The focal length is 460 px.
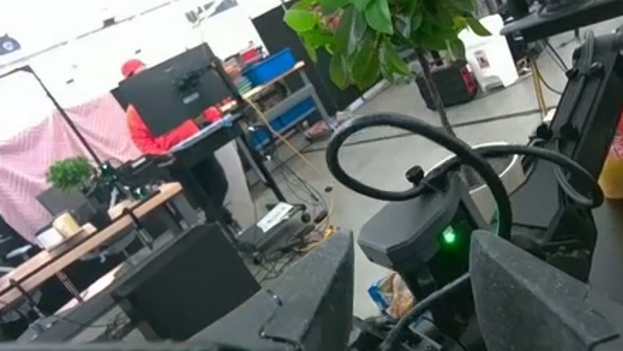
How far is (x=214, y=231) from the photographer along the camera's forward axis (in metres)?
2.645

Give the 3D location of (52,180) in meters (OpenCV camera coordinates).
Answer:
(-1.332, 0.024, 2.566)

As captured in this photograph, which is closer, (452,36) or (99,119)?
(452,36)

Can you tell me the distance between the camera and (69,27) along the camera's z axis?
4692 millimetres

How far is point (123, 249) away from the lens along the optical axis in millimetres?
3338

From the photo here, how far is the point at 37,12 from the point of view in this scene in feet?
15.018

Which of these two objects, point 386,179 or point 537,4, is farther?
point 386,179

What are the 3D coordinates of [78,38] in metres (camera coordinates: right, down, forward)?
(-2.235, -1.327, 4.725)

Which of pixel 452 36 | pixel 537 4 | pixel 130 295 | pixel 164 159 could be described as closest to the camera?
pixel 452 36

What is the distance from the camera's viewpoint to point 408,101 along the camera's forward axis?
500.8 centimetres

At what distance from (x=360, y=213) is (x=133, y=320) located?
149.0cm

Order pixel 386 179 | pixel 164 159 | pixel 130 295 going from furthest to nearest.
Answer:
pixel 386 179
pixel 164 159
pixel 130 295

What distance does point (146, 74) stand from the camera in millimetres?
3011

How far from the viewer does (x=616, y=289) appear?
434 mm

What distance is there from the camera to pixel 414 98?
498.4 centimetres

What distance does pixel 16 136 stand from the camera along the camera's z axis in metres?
3.049

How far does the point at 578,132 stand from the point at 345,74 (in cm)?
22.4

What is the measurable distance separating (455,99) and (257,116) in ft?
6.149

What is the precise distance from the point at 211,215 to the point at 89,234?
77.2cm

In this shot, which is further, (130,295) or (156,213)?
(156,213)

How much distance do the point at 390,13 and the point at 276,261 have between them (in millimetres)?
2916

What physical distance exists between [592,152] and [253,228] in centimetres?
343.1

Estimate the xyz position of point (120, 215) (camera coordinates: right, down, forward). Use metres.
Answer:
(-1.044, 0.222, 2.695)
